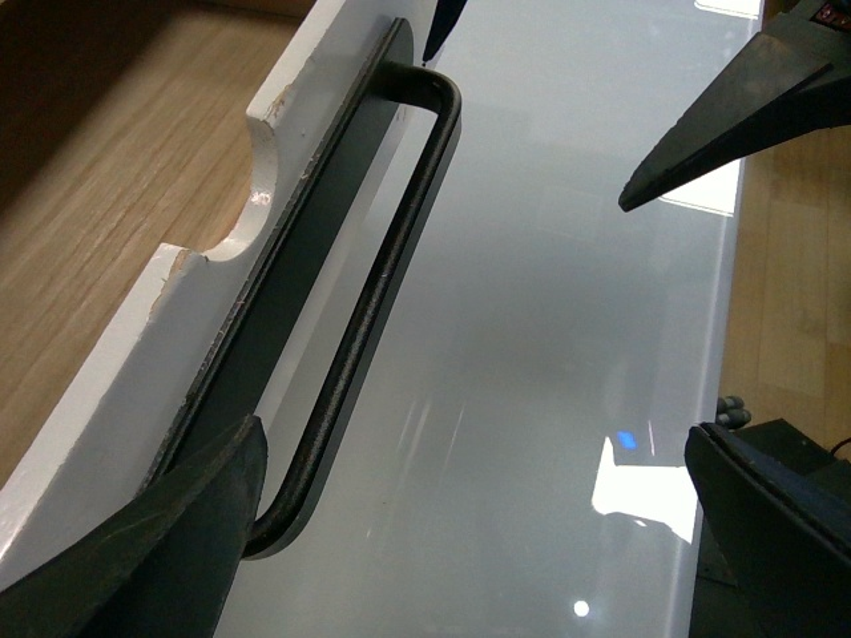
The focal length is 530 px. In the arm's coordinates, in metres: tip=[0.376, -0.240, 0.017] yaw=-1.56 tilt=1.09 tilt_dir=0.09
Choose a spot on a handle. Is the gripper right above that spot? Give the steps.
Handle: at (387, 266)
Spot straight below the gripper: (489, 574)
Gap right in the image ~ -0.021 m
Gap up in the image ~ 0.055 m
Image right, in the arm's axes = (cos(yaw), sin(yaw)) = (cos(-1.56), sin(-1.56)) = (0.011, -1.000)
Image up, in the arm's axes = (-sin(yaw), cos(yaw)) = (1.000, 0.011)
Move = gap right * image right + gap up * image up = -0.021 * (0.011, -1.000) + 0.055 * (1.000, 0.011) = (0.055, 0.022) m
Target = tip + move = (0.376, -0.240) + (0.055, 0.022) = (0.431, -0.218) m
Distance to move = sqrt(0.055**2 + 0.022**2) = 0.059 m
Lined up (within 0.02 m)? 0.059 >= 0.02, so no
